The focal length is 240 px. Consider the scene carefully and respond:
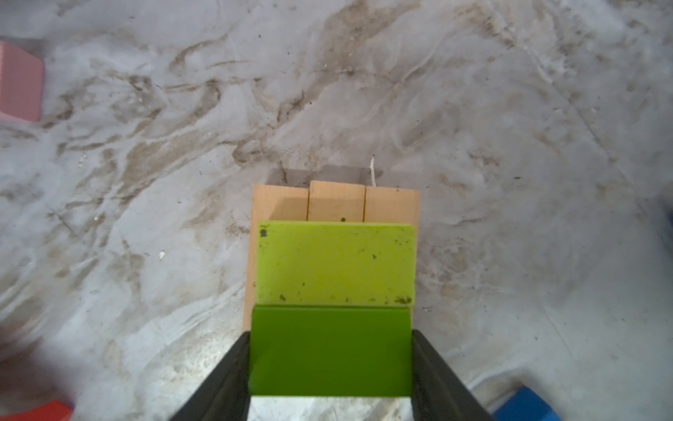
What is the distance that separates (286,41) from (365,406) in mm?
175

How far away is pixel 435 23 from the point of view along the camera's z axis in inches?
4.81

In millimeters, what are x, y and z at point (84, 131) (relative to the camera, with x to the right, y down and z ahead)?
(-123, -36, 118)

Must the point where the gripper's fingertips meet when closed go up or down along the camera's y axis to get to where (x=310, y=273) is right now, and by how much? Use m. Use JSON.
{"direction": "up", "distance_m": 0.028}

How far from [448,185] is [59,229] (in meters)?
0.194

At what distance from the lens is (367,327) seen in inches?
3.42

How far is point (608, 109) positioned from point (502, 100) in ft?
0.184

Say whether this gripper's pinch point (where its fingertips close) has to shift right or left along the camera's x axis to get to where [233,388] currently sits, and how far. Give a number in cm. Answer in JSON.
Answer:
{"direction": "left", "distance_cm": 2.9}

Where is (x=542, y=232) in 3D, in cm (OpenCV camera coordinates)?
(10.8, 1.1, 12.1)

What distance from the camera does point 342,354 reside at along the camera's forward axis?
0.086 m

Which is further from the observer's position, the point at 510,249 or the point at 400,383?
the point at 510,249

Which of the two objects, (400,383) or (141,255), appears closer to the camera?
(400,383)

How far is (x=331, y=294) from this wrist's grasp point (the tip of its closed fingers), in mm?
22

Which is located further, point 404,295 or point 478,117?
point 478,117

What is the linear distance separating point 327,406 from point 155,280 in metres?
0.103

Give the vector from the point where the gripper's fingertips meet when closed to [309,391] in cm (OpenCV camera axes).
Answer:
(-0.7, 1.1, -0.9)

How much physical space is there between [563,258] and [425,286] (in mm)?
73

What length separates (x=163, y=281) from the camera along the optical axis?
0.117 m

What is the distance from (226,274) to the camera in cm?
11.7

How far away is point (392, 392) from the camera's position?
0.283 ft

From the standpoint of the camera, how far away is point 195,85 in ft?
0.391

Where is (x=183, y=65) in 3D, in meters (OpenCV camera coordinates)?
(-0.074, -0.067, 0.119)

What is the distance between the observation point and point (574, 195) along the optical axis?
12.2cm

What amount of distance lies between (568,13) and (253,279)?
20.1cm

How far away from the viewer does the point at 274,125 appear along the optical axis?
11.9cm
